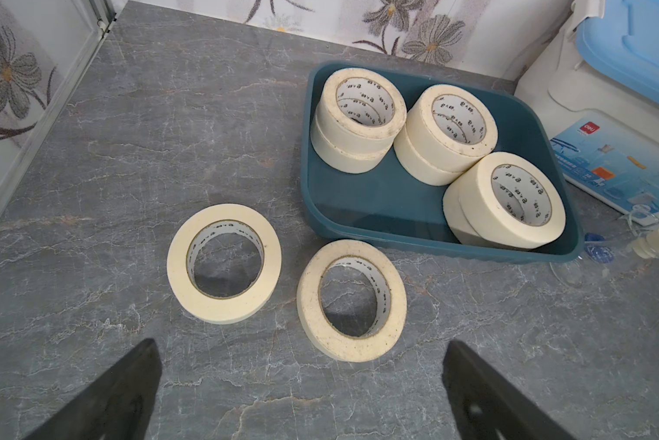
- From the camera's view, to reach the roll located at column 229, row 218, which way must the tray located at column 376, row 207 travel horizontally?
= left
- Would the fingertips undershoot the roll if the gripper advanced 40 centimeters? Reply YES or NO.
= NO.
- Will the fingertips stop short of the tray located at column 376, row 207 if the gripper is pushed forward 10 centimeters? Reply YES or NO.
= YES.
